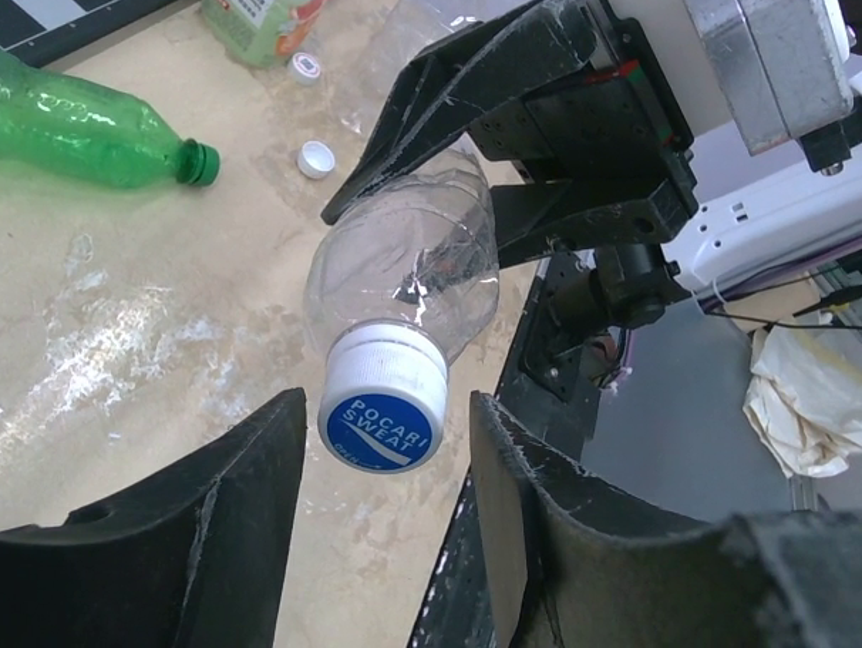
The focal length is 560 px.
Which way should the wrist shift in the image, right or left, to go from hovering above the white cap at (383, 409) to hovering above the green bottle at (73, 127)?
left
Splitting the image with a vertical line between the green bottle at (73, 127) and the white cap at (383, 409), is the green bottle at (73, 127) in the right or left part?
left
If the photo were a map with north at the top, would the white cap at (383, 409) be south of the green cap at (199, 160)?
yes
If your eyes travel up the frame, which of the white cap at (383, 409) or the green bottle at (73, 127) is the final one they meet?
the green bottle
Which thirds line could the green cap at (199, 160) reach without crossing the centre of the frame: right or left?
left
